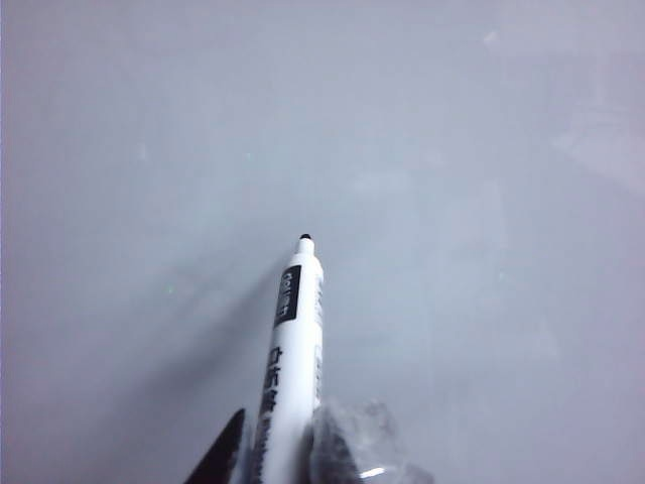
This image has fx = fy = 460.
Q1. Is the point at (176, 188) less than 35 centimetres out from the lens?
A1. Yes

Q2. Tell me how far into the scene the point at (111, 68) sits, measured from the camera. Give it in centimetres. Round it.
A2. 21 centimetres

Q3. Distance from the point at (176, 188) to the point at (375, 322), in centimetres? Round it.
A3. 12 centimetres

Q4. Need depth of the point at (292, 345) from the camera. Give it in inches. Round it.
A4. 5 inches

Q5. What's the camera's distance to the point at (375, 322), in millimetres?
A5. 231 millimetres

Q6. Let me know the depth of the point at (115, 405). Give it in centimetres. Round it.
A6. 26 centimetres

